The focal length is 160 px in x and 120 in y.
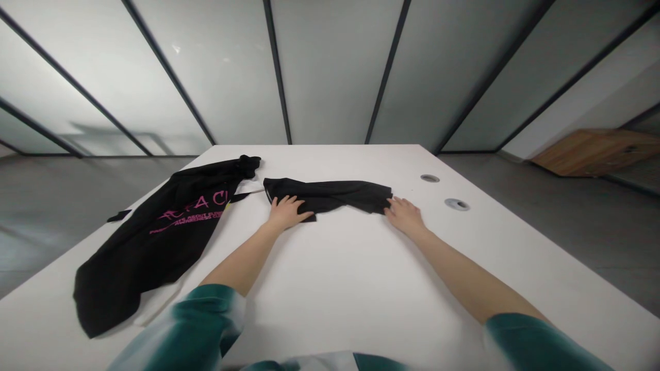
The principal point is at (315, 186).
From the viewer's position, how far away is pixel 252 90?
162.8 centimetres

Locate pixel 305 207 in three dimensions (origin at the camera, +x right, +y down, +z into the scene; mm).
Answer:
(-31, 86, 502)

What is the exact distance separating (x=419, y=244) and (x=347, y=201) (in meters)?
0.24

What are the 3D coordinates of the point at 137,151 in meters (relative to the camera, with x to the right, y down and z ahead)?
(-2.701, -0.693, 2.418)

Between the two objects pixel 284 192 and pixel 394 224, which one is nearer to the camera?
pixel 394 224

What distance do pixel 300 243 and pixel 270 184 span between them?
0.25 meters

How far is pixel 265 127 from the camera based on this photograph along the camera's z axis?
194.5cm

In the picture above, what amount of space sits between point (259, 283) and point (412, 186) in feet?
2.03

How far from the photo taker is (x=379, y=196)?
54.3cm

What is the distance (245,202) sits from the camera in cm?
55.1

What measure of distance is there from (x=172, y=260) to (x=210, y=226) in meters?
0.11

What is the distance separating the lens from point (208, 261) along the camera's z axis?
379 millimetres

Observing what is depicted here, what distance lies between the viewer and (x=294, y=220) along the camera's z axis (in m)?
0.43

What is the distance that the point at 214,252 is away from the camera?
40.0 centimetres

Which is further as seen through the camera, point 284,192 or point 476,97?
point 476,97

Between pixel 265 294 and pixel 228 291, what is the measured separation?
9.1 centimetres

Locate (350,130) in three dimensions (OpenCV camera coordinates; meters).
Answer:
(0.427, -0.924, 1.984)

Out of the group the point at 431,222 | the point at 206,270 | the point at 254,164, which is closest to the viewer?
the point at 206,270

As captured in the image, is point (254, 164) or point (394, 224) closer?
point (394, 224)

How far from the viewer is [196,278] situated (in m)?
0.35

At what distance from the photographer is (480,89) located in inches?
61.48

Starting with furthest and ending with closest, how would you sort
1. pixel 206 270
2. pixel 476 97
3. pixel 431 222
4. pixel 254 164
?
pixel 476 97 → pixel 254 164 → pixel 431 222 → pixel 206 270

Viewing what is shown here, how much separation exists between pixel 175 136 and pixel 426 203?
2639 mm
